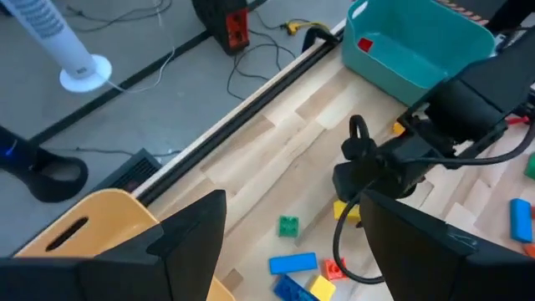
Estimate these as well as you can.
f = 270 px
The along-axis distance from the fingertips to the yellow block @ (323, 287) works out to 21.7 cm.
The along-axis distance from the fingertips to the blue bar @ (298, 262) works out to 25.2 cm.
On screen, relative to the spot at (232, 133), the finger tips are lower.
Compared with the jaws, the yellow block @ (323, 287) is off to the right.
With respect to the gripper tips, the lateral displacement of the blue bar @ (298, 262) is 3.4 cm to the right.
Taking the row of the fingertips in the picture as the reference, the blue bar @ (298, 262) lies below it.
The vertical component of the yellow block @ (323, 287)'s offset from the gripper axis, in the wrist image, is 27.3 cm down.
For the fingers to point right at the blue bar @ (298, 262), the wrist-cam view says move down.
